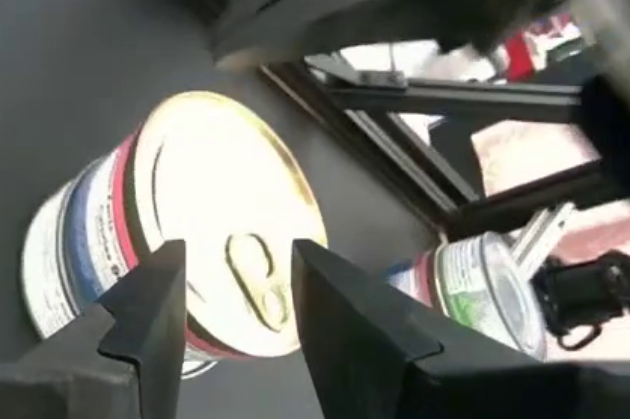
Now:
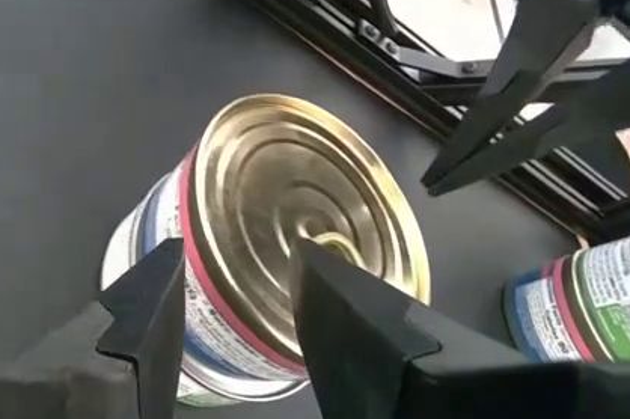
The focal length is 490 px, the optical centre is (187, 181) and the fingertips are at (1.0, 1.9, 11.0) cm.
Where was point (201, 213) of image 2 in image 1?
[139, 203]
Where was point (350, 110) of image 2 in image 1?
[265, 107]
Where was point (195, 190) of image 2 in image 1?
[132, 182]
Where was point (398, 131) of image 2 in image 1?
[306, 130]
